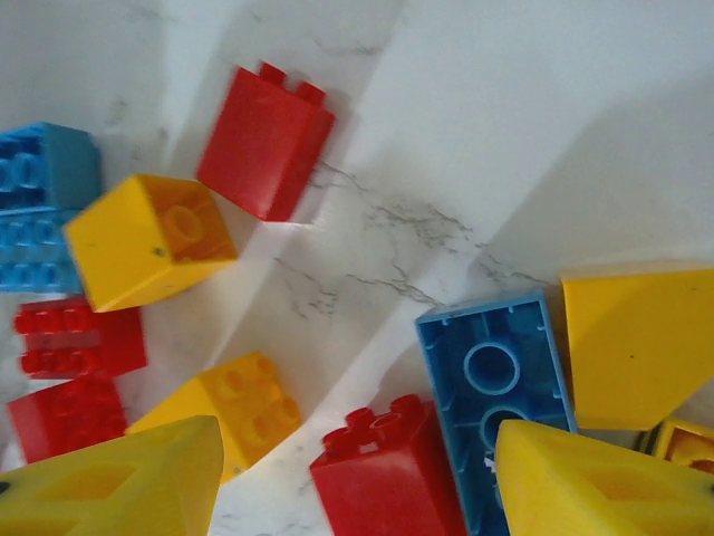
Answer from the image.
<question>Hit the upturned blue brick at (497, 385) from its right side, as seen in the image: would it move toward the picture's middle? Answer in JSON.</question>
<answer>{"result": "yes"}</answer>
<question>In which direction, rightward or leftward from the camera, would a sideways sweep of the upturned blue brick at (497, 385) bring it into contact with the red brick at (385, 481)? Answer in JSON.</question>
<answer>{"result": "leftward"}</answer>
